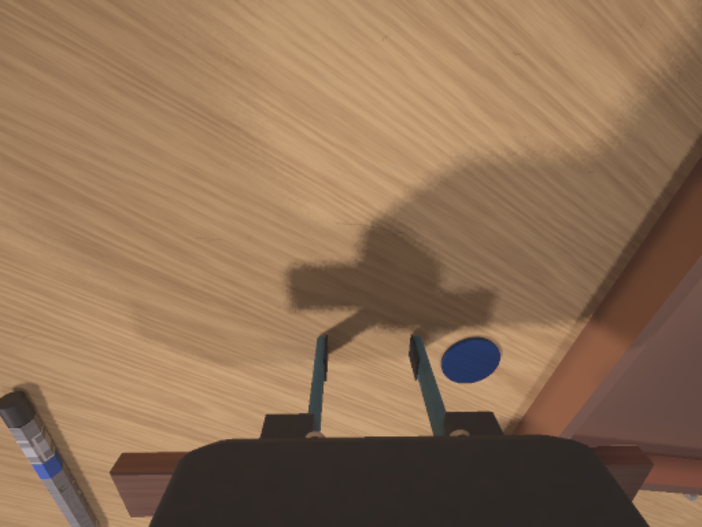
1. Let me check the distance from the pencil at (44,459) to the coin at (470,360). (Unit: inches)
7.8
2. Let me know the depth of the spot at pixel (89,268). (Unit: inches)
4.6
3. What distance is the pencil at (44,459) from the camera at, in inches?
6.0
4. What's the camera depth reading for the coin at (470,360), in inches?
5.7
